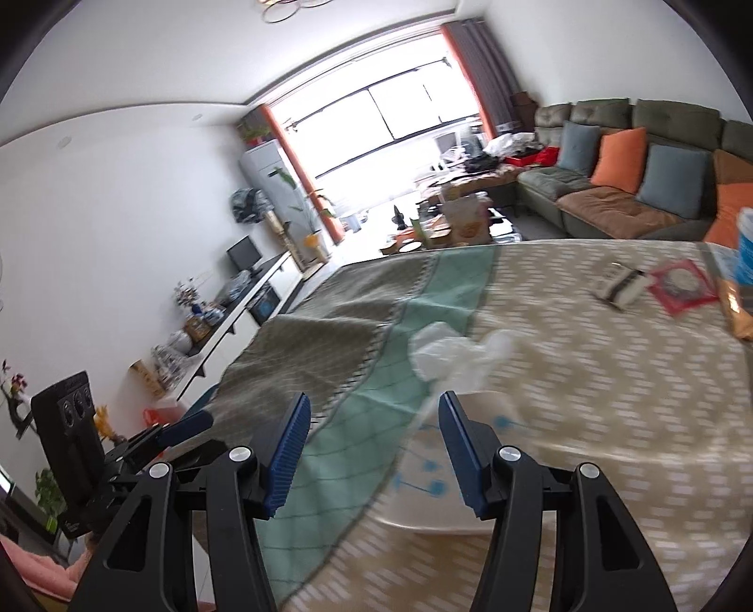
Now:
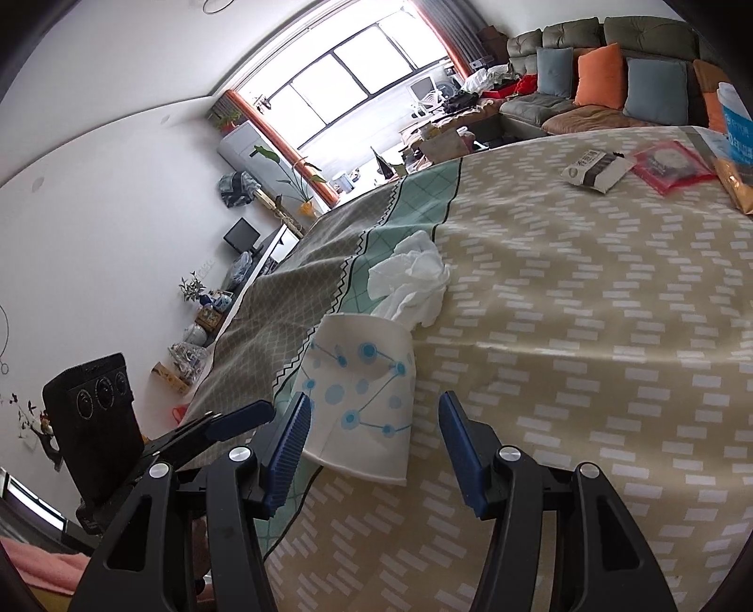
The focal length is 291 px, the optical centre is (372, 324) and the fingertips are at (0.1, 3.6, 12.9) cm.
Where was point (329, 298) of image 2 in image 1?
[358, 359]
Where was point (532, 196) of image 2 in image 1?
[562, 301]
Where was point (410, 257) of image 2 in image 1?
[457, 344]
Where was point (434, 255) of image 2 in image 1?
[475, 346]
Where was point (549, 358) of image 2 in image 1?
[563, 454]
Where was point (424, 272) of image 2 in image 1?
[467, 362]
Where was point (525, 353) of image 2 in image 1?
[544, 447]
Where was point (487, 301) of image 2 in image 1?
[517, 397]
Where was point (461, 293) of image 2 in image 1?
[494, 386]
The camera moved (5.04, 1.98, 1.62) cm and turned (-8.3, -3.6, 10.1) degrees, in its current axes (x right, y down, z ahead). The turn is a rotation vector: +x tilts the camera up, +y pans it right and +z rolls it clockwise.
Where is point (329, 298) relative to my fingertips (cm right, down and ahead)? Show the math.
Match in image 1: (358, 359)
Lens distortion: small
Without the rotation = (358, 359) rotated by (8.3, 3.6, -10.1) degrees = (379, 317)
Parallax in x = 379 - 329 = 50 px
Pixels from centre = 379 - 372 = 7 px
Depth = (focal length · move right - pixels from centre · move ahead) / parallax = (291 · 5.04 - 7 · 1.62) / 50 = (1466.64 - 11.34) / 50 = 1455.3 / 50 = 29.1 cm
Right of the camera = (x - centre x) · depth / focal length = (329 - 372) · 29.1 / 291 = -4.3 cm
Down from the camera = (y - centre y) · depth / focal length = (298 - 324) · 29.1 / 291 = -2.6 cm
From the fingertips = (right, down, depth) - fingertips = (-4.3, -2.6, 29.1) - (0.1, 3.6, 12.9) = (-4.4, -6.2, 16.2) cm
Would the fingertips close on that exact spot? no
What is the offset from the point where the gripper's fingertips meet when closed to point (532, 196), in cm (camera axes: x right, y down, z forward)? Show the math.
Match in image 1: (562, 301)
Lens distortion: too large to triangulate
Depth ≈ 19.3 cm
Right of the camera ≈ 13.1 cm
Down from the camera ≈ -10.5 cm
From the fingertips = (right, down, depth) - fingertips = (13.1, -10.5, 19.3) - (0.1, 3.6, 12.9) = (13.0, -14.1, 6.4) cm
Would the fingertips close on that exact spot? no
